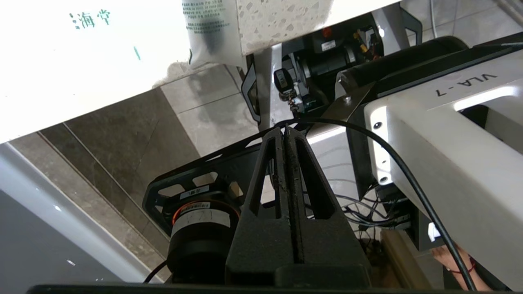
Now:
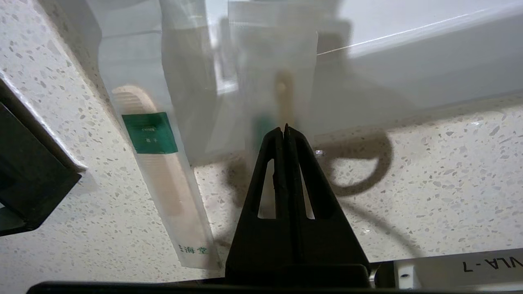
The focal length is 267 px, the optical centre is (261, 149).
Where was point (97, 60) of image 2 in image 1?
out of view
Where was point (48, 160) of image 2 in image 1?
out of view
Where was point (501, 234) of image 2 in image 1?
out of view
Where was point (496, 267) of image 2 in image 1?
[469, 84]
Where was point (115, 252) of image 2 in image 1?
out of view
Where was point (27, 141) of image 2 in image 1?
out of view
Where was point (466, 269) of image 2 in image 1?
[439, 94]
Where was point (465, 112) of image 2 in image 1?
out of view
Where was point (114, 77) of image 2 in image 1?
out of view
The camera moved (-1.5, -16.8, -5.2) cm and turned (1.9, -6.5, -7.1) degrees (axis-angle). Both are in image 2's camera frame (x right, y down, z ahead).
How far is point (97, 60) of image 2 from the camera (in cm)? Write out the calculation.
In image 1: out of view, so can't triangulate
Depth by eye ≈ 15.2 cm
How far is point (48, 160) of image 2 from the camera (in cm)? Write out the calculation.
In image 1: out of view, so can't triangulate
Depth by eye ≈ 16.7 cm
